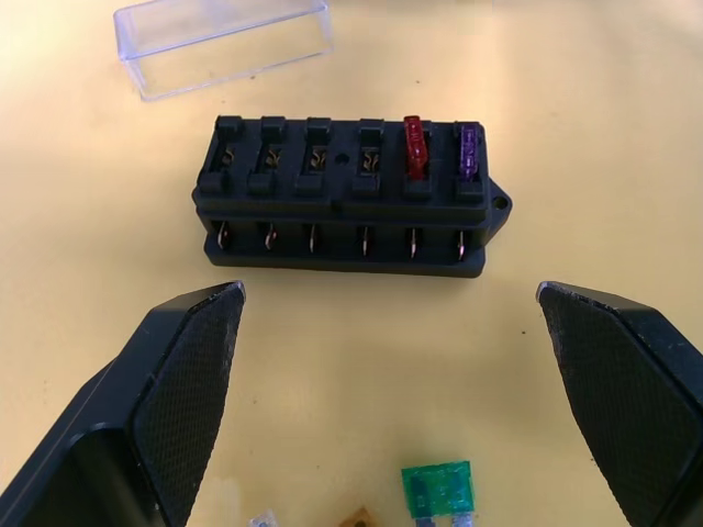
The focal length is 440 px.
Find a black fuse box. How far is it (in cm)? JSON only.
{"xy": [346, 209], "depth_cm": 12.5}
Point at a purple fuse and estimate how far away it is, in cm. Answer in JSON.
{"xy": [467, 153], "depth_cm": 12.4}
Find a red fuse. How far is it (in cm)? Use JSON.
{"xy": [415, 148], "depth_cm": 12.5}
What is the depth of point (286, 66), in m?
0.187
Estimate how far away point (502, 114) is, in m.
0.166
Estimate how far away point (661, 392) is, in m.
0.063
